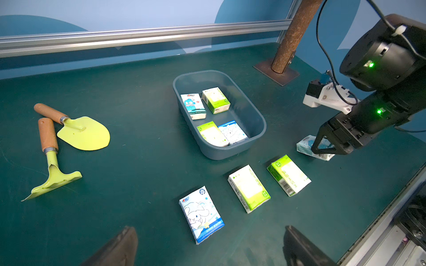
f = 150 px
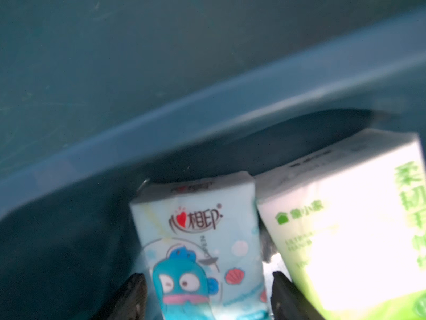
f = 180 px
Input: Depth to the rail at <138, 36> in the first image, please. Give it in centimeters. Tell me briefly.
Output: Looks like 44.4 centimetres.
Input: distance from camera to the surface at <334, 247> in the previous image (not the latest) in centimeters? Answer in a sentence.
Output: I'd estimate 27.0 centimetres.
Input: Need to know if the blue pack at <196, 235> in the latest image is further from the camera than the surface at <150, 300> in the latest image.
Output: no
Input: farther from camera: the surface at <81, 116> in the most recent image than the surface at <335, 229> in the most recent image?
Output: yes
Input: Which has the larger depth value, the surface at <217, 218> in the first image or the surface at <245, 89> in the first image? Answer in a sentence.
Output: The surface at <245, 89> in the first image, it's more distant.
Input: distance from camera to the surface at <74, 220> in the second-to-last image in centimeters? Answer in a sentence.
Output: That's 24.2 centimetres.
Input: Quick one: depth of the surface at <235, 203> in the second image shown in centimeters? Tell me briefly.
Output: Looks like 7.9 centimetres.
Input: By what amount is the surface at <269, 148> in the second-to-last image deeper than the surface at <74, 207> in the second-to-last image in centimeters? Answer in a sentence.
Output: That's about 12.0 centimetres.
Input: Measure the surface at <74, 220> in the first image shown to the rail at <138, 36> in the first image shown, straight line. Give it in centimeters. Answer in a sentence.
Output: They're about 46.1 centimetres apart.
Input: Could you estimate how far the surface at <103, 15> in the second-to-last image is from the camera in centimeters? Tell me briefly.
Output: Depth: 42.0 centimetres.
